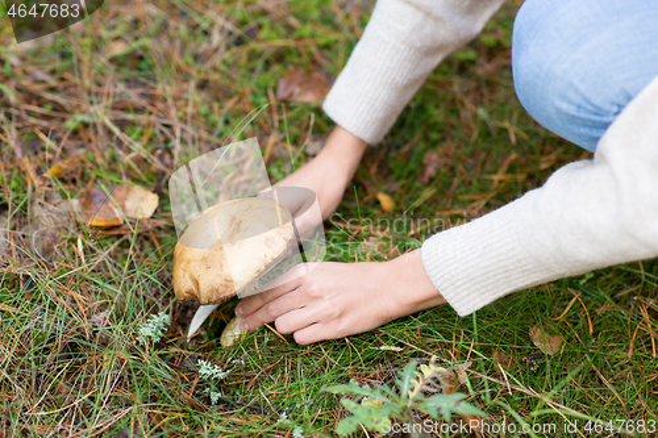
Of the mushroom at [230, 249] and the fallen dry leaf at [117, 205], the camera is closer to the mushroom.
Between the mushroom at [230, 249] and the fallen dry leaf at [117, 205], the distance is nineteen centimetres.
